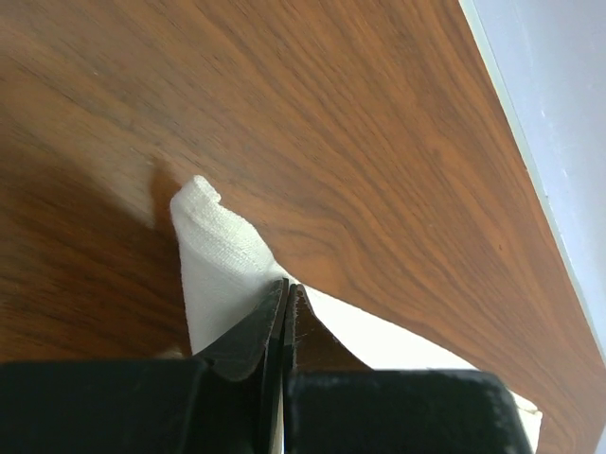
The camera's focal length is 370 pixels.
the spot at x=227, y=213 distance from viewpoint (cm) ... 13.2
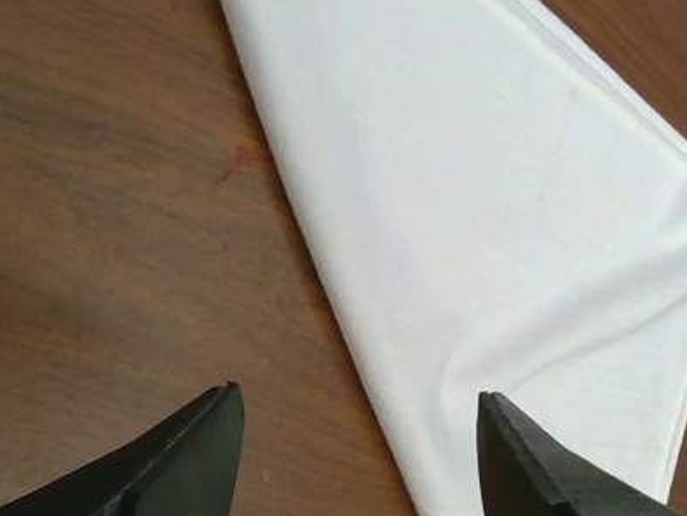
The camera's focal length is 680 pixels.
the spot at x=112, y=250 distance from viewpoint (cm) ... 23.8
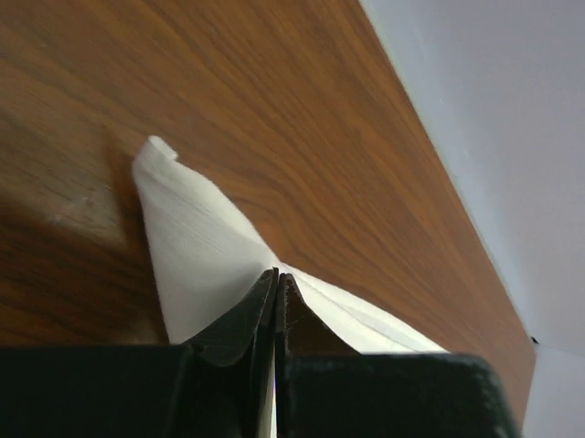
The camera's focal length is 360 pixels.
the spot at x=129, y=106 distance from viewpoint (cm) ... 12.4
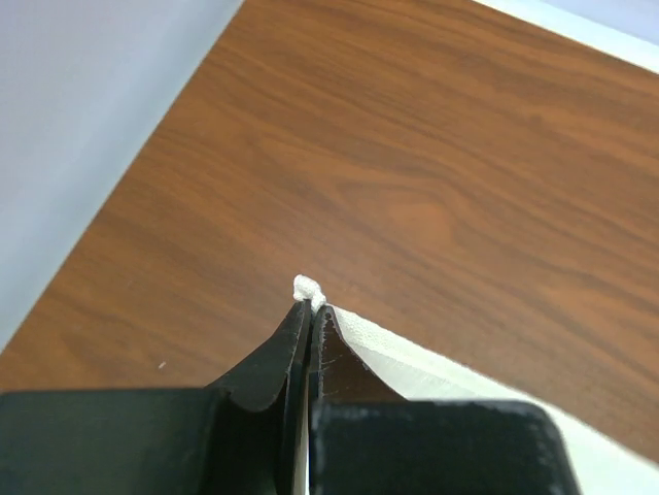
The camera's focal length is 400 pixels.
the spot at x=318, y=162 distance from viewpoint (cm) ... 26.8
